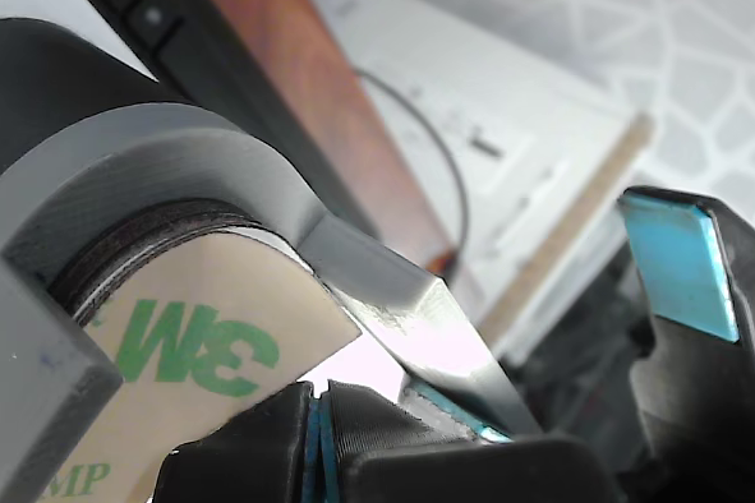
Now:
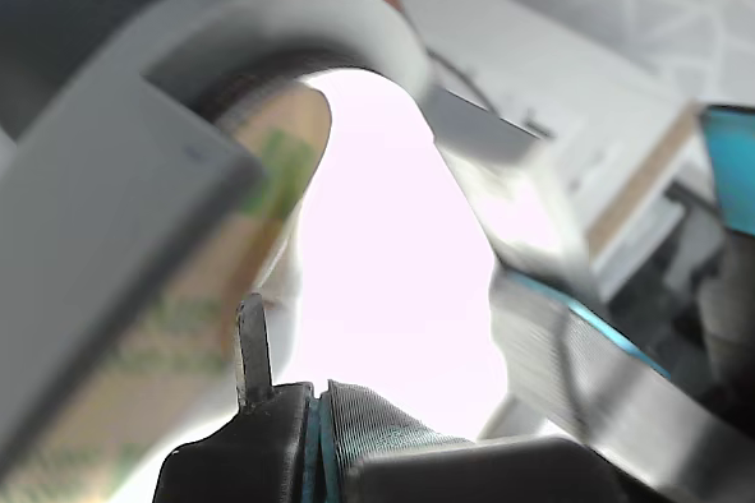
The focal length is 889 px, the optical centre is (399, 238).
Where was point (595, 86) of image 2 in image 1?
[542, 101]
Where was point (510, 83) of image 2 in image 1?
[455, 101]
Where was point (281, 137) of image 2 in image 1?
[146, 305]
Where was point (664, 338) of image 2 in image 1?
[621, 350]
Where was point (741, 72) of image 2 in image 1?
[692, 80]
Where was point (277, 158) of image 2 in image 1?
[149, 325]
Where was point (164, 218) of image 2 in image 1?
[23, 427]
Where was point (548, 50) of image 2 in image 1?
[494, 66]
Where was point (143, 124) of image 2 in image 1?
[1, 316]
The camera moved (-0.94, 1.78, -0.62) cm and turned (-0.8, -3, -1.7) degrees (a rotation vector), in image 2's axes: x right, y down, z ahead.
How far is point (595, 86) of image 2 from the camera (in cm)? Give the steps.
Match in image 1: (542, 101)
Lens distortion: too large to triangulate
Depth ≈ 162.3 cm
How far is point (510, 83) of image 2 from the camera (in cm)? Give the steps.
Match in image 1: (455, 101)
Lens distortion: small
Corrected for the turn = (455, 101) rotated by (0.8, 3, 1.7) degrees = (506, 90)
Parallax in y = 90 - 83 = 7 px, too small to triangulate
Depth ≈ 163.9 cm
